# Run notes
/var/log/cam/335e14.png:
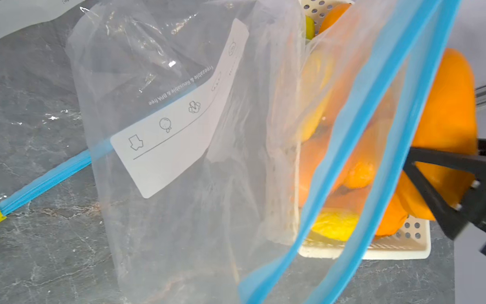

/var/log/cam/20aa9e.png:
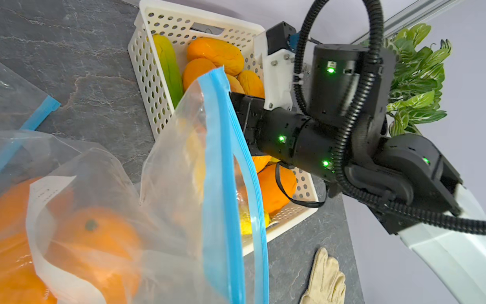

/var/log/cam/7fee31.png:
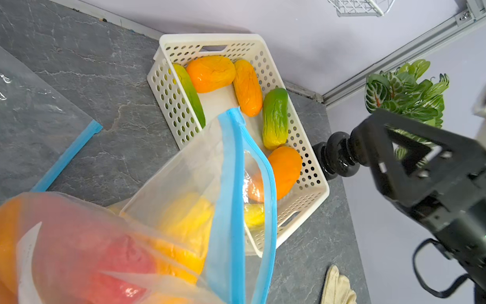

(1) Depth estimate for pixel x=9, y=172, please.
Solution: It's about 11.5 inches away.
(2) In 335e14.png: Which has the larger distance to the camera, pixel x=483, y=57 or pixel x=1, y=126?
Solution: Pixel x=483, y=57, I'd say.
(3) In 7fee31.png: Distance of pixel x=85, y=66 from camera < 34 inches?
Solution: yes
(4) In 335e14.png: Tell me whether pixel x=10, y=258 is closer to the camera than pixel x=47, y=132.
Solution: yes
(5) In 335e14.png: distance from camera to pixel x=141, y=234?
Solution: About 11.4 inches.
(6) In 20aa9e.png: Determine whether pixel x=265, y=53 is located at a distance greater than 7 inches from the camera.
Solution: yes
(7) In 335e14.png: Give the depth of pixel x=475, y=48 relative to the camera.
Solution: Somewhere near 21.9 inches.
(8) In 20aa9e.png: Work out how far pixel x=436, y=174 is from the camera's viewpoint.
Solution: Its depth is about 8.5 inches.
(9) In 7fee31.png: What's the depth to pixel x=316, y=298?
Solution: It's roughly 21.5 inches from the lens.
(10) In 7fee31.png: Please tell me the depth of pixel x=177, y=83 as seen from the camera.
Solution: Roughly 16.0 inches from the viewpoint.
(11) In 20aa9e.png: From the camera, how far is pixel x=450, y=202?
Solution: Estimated at 8.1 inches.
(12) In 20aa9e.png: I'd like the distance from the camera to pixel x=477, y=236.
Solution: I'd estimate 7.9 inches.
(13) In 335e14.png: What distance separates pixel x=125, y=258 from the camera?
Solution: That's 10.9 inches.
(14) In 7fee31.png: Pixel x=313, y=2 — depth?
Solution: About 21.5 inches.
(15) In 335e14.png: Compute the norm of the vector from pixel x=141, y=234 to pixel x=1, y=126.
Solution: Looks like 6.5 inches.
